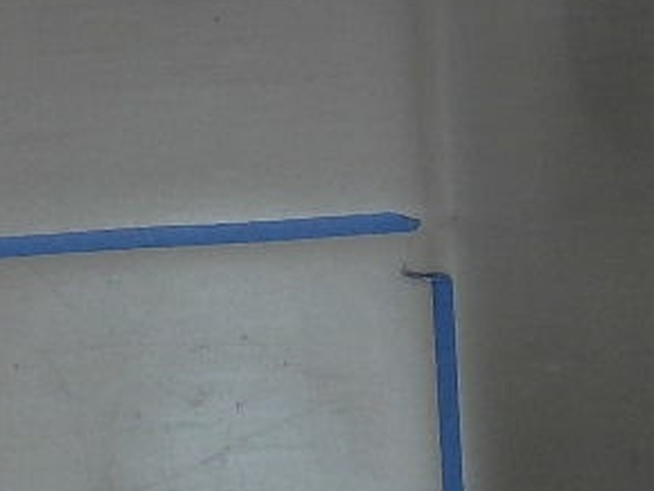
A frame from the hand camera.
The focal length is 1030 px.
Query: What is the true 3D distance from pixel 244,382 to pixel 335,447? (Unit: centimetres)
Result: About 5.4 cm.
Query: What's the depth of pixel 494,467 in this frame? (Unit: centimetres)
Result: About 49.7 cm.
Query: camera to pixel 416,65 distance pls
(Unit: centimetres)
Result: About 48.7 cm.
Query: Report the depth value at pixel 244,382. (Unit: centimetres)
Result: About 50.7 cm.
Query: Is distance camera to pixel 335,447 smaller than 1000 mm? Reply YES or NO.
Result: YES.
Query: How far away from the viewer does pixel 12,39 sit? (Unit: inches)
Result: About 20.0 in.
